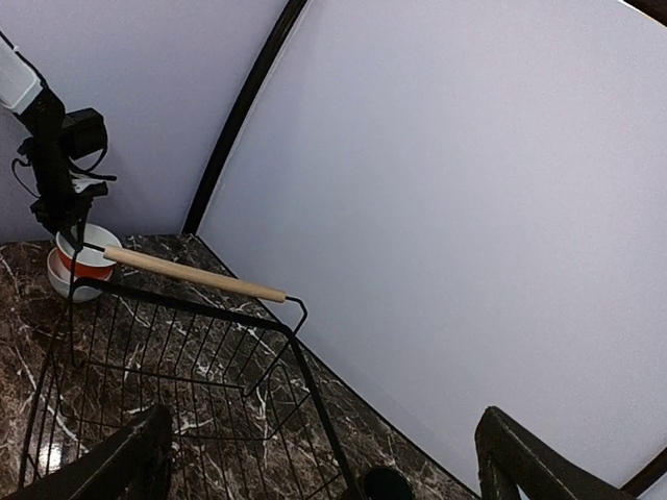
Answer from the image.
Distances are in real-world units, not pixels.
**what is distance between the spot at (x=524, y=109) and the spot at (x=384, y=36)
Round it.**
32 centimeters

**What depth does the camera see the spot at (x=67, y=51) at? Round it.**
44 centimeters

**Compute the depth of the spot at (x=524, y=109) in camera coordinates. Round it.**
51 centimeters

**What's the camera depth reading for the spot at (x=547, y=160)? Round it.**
50 centimeters

